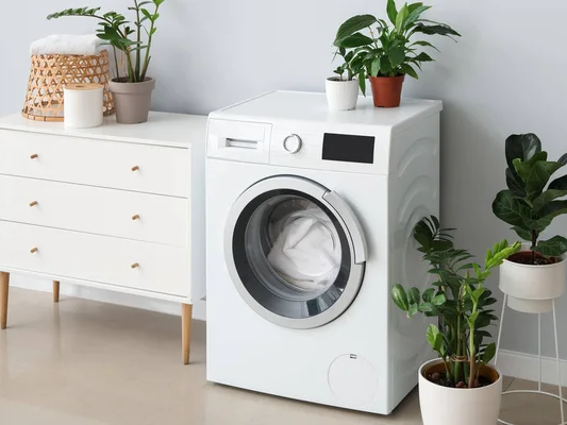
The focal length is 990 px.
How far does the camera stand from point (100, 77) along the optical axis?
11.4ft

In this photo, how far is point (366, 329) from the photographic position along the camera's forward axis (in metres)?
2.83

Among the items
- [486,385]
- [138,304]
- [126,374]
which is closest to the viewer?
[486,385]

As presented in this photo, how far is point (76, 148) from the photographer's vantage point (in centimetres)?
325

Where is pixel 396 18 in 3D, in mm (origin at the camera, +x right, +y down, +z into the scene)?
(334, -576, 2943)

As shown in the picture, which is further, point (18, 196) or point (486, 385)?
point (18, 196)

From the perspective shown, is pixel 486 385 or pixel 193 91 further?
pixel 193 91

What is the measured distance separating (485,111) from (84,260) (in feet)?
4.61

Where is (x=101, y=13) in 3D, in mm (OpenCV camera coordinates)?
(-666, -730, 3628)

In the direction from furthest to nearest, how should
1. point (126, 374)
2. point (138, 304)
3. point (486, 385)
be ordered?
point (138, 304)
point (126, 374)
point (486, 385)

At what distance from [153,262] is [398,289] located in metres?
0.90

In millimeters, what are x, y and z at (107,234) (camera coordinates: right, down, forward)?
(-579, 72, 3271)

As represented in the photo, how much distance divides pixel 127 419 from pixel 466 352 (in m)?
0.99

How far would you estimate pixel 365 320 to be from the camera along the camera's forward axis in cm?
282

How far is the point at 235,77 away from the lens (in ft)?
11.2

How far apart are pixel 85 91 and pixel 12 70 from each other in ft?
2.29

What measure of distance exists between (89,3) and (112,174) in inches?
30.9

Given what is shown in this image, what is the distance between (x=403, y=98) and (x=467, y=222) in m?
0.44

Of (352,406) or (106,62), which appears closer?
(352,406)

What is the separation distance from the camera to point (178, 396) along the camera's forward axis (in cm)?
304

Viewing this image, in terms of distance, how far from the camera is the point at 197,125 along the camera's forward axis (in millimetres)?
3299

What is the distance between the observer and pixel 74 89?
325 cm

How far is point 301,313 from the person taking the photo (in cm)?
289
